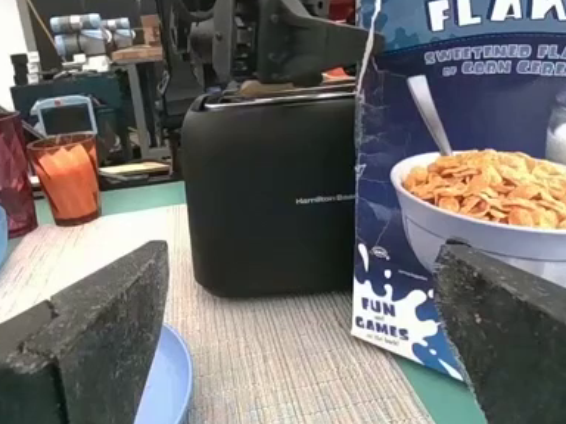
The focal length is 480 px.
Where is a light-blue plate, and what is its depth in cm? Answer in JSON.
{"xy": [162, 408], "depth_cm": 30.8}
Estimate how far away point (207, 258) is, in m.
0.41
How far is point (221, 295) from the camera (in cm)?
42.5
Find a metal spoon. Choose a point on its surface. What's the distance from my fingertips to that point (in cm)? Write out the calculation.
Where the fingertips would meet: pixel (296, 257), depth ~ 10.9 cm
Metal spoon: pixel (417, 83), depth ~ 30.4 cm
Ahead = object depth - fingertip depth = 30.4 - 10.9 = 19.5 cm
Right of the fingertips ~ 9.7 cm
Down from the fingertips ~ -7.8 cm
Distance = sqrt(ahead**2 + right**2 + down**2) = sqrt(19.5**2 + 9.7**2 + (-7.8)**2) = 23.1 cm
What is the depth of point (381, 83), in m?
0.31
